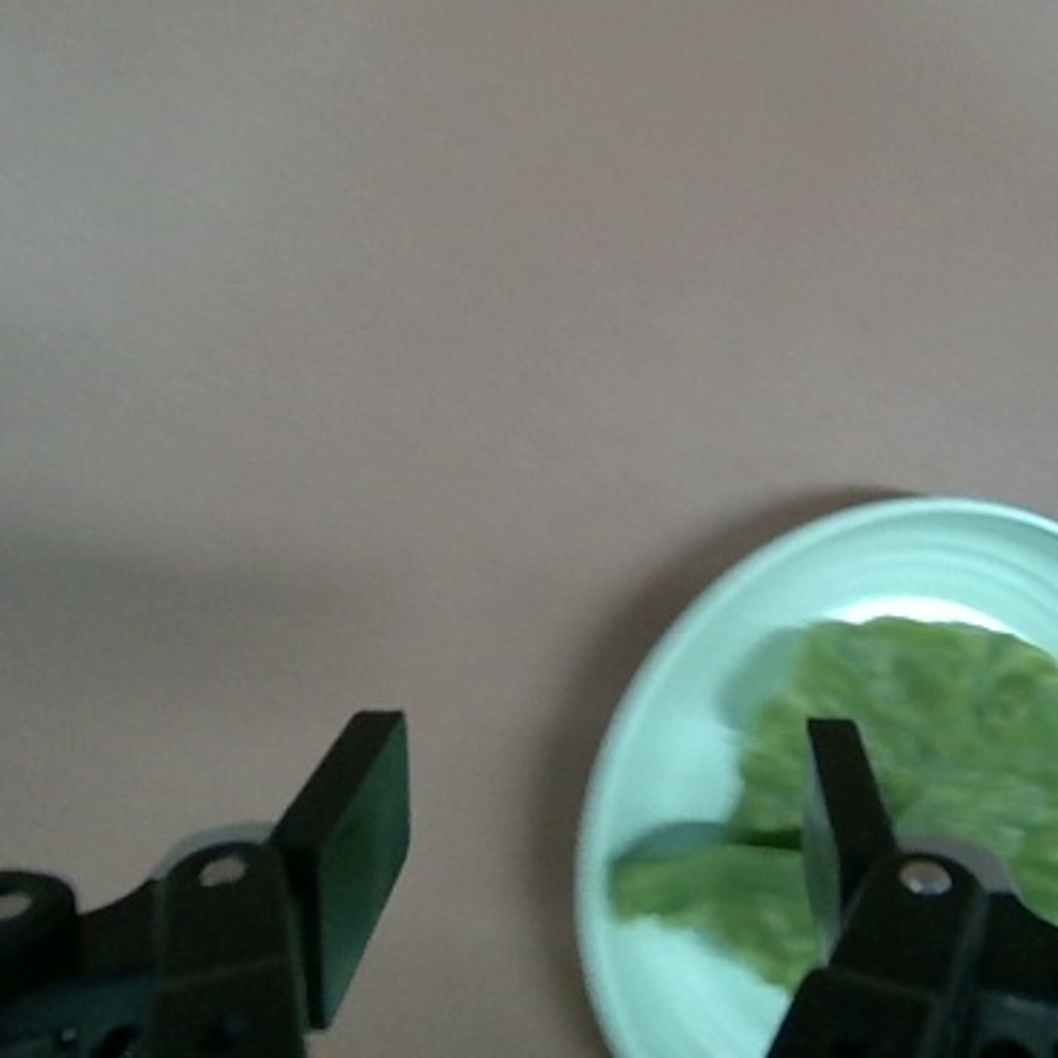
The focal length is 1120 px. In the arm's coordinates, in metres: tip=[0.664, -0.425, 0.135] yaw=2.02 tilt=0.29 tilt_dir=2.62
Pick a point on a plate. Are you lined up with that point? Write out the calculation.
Plate: at (916, 557)
Going straight down, the gripper lands at: (516, 653)
Gap right in the image ≈ 0.111 m
Gap up in the image ≈ 0.023 m
Image right, in the arm's axes = (cos(yaw), sin(yaw)) = (cos(2.02), sin(2.02)) = (-0.434, 0.901)
Image up, in the arm's axes = (-sin(yaw), cos(yaw)) = (-0.901, -0.434)
Move = gap right · image right + gap up · image up = 0.111 · (-0.434, 0.901) + 0.023 · (-0.901, -0.434) = (-0.069, 0.090) m
Goal = tip + move = (0.664, -0.425) + (-0.069, 0.090) = (0.595, -0.335) m
Length of the move = √((-0.069)² + 0.090²) = 0.113 m
Lined up (within 0.02 m)? 0.113 ≥ 0.02, so no
